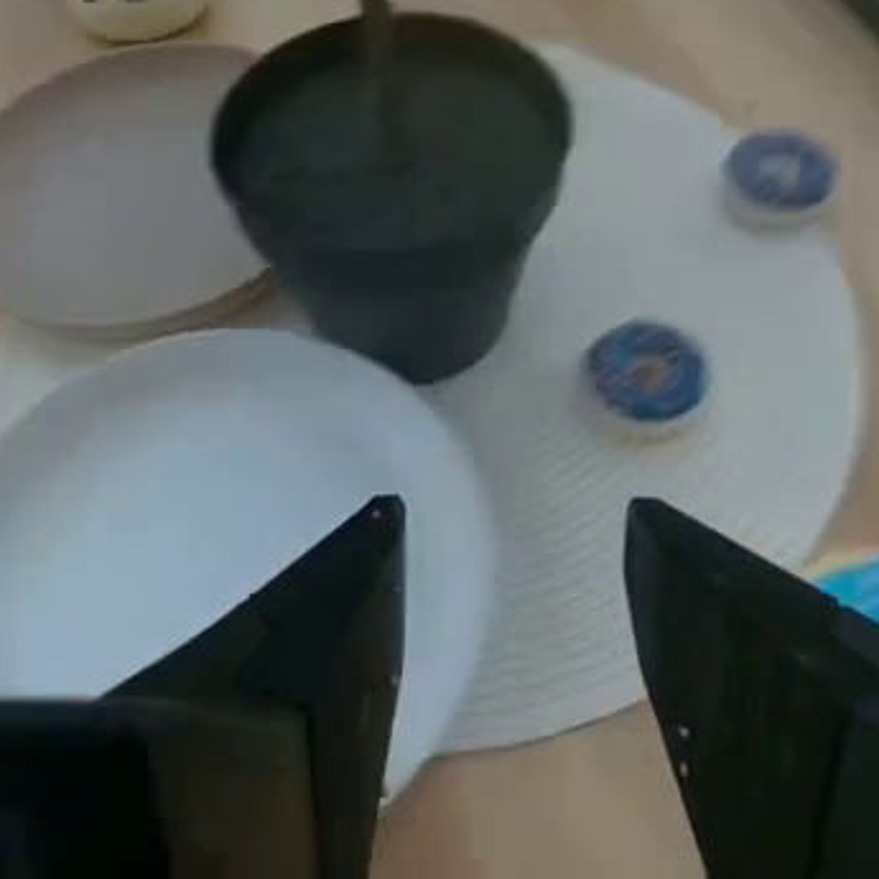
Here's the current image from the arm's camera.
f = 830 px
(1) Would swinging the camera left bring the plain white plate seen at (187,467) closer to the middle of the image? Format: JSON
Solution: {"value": "yes"}
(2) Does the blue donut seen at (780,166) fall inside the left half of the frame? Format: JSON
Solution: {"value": "no"}
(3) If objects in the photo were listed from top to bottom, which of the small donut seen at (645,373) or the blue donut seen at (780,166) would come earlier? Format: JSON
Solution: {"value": "the blue donut"}
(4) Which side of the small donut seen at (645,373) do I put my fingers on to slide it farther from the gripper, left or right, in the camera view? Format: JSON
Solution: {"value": "left"}
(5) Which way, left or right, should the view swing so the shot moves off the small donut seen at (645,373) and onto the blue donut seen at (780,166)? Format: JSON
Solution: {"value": "right"}
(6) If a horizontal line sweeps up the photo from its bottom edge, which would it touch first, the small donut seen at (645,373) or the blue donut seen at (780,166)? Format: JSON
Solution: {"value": "the small donut"}
